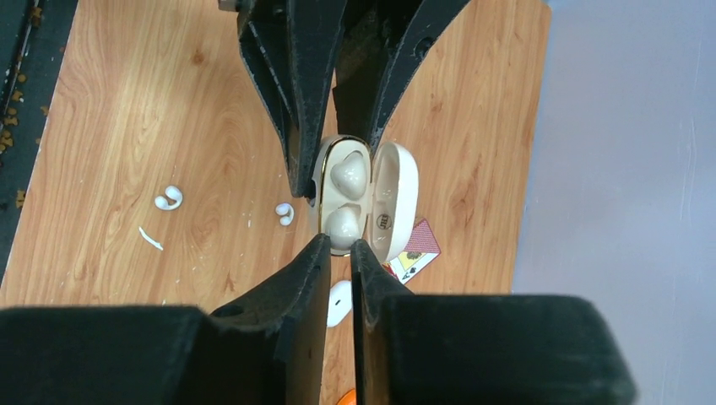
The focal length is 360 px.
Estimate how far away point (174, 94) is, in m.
0.399
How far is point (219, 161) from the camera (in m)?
0.423
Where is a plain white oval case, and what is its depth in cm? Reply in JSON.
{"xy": [371, 214], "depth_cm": 16.3}
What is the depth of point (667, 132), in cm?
51.2
